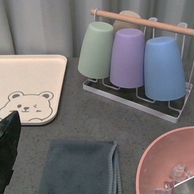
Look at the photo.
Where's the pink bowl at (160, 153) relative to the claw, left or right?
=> Right
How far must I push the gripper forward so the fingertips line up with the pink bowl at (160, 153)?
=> 14.3 cm
